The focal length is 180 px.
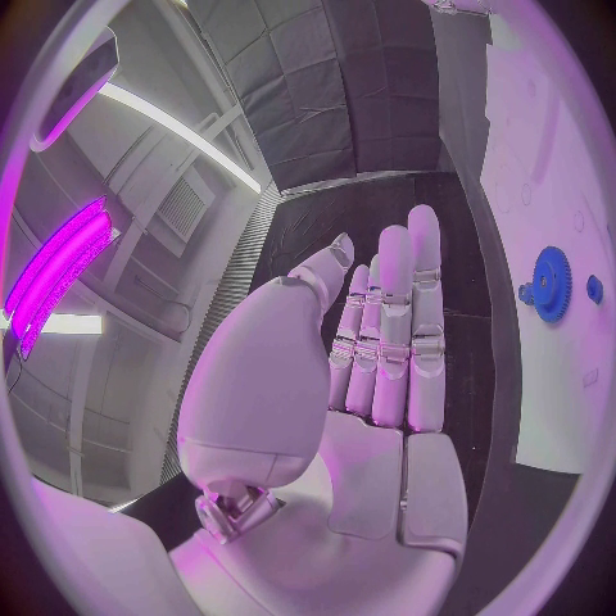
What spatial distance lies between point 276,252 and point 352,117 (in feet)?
2.92

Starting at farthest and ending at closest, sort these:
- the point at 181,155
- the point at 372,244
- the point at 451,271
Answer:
the point at 181,155 → the point at 372,244 → the point at 451,271

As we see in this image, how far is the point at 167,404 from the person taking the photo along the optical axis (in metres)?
1.23

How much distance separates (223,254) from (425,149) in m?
1.97

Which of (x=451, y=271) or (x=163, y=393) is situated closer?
(x=451, y=271)

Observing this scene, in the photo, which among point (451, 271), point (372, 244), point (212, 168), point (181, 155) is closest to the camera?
point (451, 271)

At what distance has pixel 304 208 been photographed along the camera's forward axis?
1.27 metres

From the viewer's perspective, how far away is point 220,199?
171.5 cm

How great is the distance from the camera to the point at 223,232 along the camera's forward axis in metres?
1.74

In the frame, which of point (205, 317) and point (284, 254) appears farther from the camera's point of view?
point (205, 317)

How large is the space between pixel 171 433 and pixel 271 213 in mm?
1922

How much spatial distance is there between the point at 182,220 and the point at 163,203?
0.817 feet

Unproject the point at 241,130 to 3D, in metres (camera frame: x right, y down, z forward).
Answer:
(-1.049, -2.169, 1.990)

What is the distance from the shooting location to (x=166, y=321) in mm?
1352

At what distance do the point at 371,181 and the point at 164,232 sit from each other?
6.159 feet

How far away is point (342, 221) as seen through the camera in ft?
3.49

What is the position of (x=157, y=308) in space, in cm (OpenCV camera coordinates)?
(-148.2, -0.7, 129.2)

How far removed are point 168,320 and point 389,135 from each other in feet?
7.20

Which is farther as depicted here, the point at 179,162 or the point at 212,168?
the point at 212,168

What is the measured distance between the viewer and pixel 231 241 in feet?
5.86

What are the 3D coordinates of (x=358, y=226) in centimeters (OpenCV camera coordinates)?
(28.8, -40.5, 99.5)

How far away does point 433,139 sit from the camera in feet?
2.47

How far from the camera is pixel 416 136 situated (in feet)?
2.57
